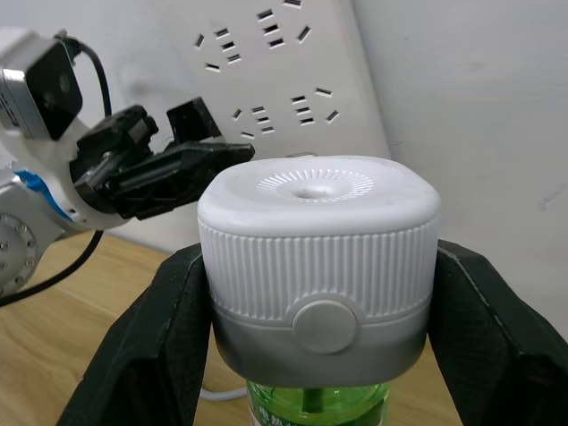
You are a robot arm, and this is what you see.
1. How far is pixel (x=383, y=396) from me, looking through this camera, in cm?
9 cm
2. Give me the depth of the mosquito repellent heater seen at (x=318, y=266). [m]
0.07 m
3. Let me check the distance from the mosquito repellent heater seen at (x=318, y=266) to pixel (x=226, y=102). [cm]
16 cm
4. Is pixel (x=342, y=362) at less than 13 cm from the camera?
yes
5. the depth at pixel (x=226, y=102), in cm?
20 cm
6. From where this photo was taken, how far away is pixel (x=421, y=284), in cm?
7 cm
